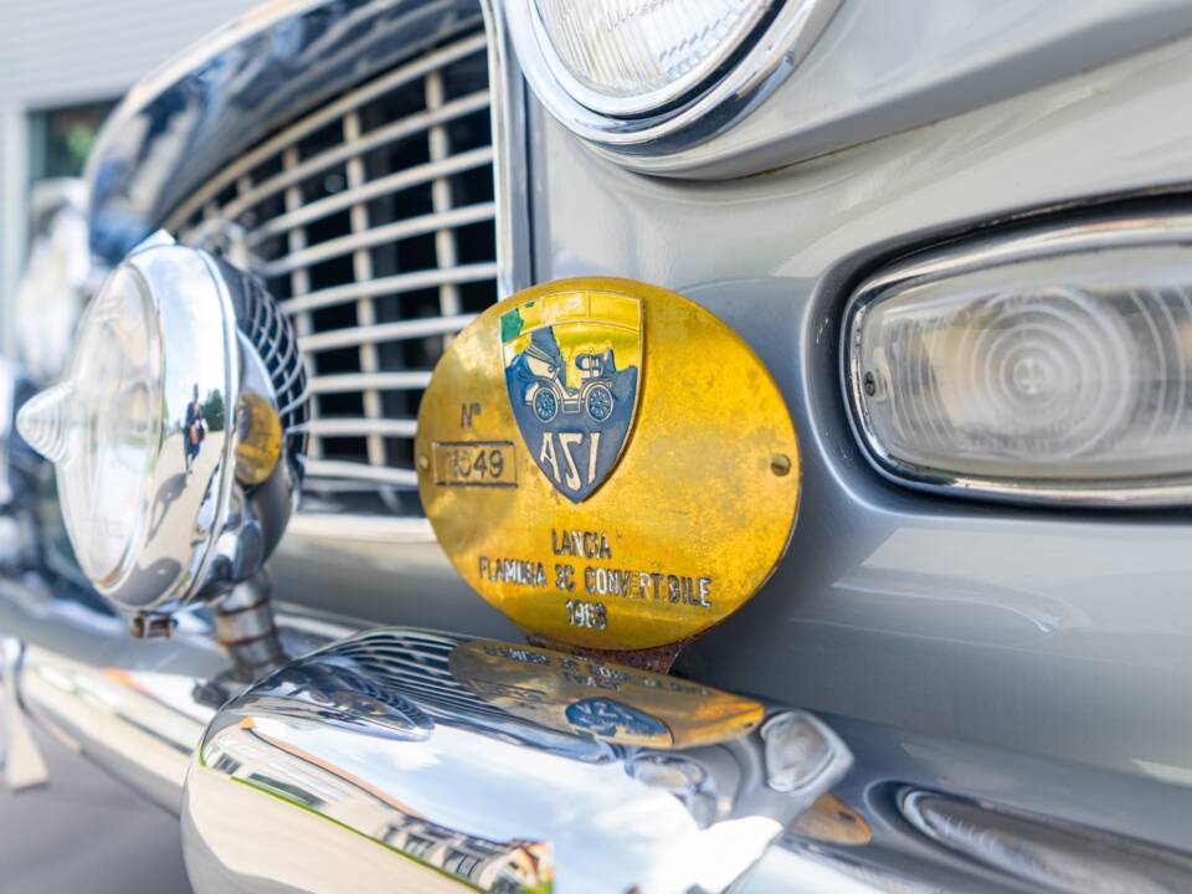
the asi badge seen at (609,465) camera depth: 477 millimetres
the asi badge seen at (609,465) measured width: 130 millimetres
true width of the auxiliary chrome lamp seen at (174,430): 136 millimetres
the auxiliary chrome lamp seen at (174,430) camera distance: 514 millimetres
